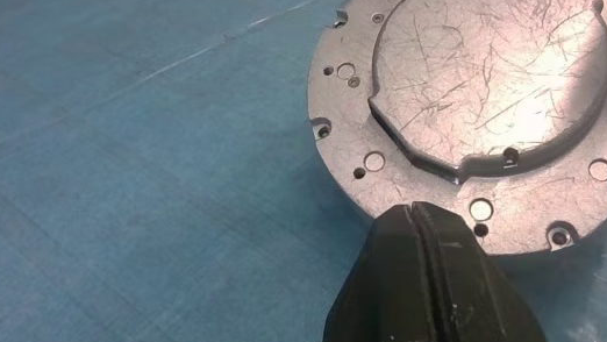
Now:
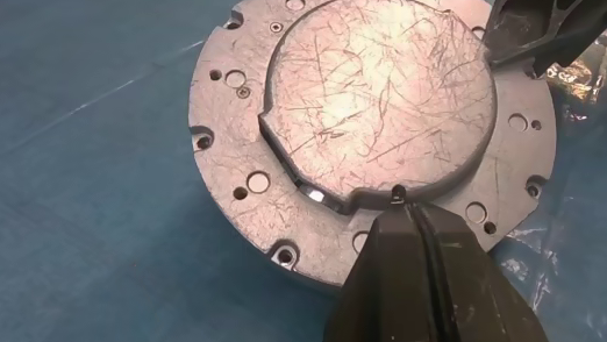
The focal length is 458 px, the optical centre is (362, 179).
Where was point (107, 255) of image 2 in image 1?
[181, 189]
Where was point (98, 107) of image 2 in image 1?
[176, 70]
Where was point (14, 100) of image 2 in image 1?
[106, 62]
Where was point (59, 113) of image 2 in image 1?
[143, 74]
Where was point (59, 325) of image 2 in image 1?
[141, 241]
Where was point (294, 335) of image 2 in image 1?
[342, 264]
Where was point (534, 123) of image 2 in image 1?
moved
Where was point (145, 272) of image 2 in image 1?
[213, 205]
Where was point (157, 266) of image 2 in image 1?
[223, 201]
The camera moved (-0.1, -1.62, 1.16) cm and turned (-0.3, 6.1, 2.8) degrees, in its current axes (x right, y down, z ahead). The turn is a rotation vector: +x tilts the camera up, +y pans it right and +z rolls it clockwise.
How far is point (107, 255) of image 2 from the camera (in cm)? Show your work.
Match in image 1: (181, 189)
Lens distortion: small
Corrected for the turn = (181, 189) rotated by (0.3, -6.1, -2.8) degrees = (123, 198)
Parallax in y = 198 - 255 = -57 px
Pixels from centre = 198 - 179 = 19 px
Depth = (focal length × move down - pixels from centre × move ahead) / parallax = (458 × (-1.62) - 19 × 1.16) / (-57) = (-741.96 - 22.04) / (-57) = -764 / (-57) = 13.4 cm
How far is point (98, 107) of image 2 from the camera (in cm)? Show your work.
Match in image 1: (176, 70)
Lens distortion: small
Corrected for the turn = (176, 70) rotated by (0.3, -6.1, -2.8) degrees = (111, 73)
Parallax in y = 73 - 107 = -34 px
Pixels from centre = 73 - 179 = -106 px
Depth = (focal length × move down - pixels from centre × move ahead) / parallax = (458 × (-1.62) - (-106) × 1.16) / (-34) = (-741.96 - (-122.96)) / (-34) = -619 / (-34) = 18.2 cm
